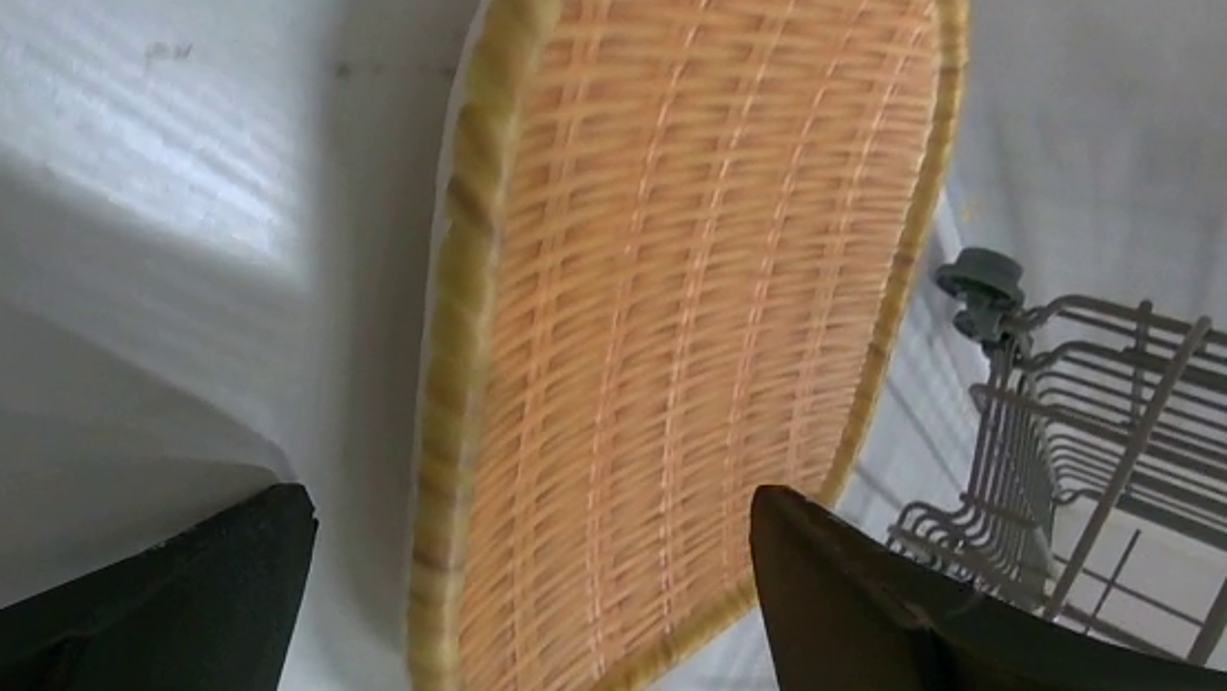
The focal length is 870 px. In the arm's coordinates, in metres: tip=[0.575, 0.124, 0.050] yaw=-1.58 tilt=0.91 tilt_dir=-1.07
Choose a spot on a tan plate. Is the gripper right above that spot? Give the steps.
Tan plate: at (709, 91)
Going straight down, the gripper lands at: (478, 470)
Error right in the picture ≈ 0.075 m
Error up in the picture ≈ 0.057 m
Picture right, in the arm's axes = (cos(yaw), sin(yaw)) = (cos(-1.58), sin(-1.58)) = (-0.009, -1.000)
Picture up, in the arm's axes = (-sin(yaw), cos(yaw)) = (1.000, -0.009)
Move = error right × picture right + error up × picture up = 0.075 × (-0.009, -1.000) + 0.057 × (1.000, -0.009) = (0.056, -0.076) m
Goal = tip + move = (0.575, 0.124) + (0.056, -0.076) = (0.631, 0.048) m
Distance to move = √(0.056² + (-0.076)²) = 0.094 m
Lined up (within 0.02 m)? 0.094 ≥ 0.02, so no
